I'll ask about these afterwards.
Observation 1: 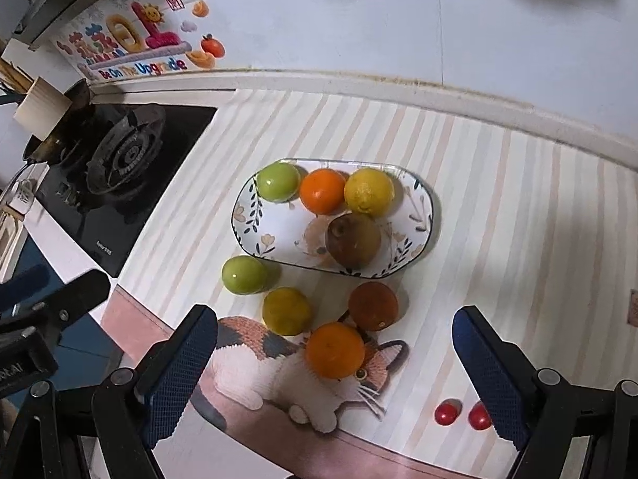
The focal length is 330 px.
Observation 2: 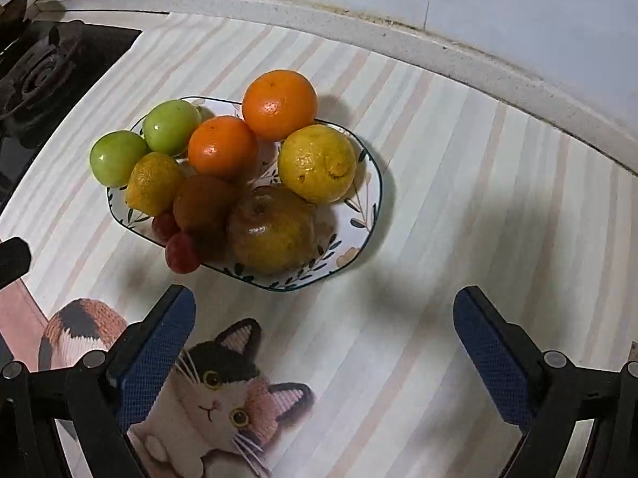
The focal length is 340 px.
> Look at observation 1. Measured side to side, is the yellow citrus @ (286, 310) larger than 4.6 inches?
no
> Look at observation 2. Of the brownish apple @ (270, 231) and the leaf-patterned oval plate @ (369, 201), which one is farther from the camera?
the leaf-patterned oval plate
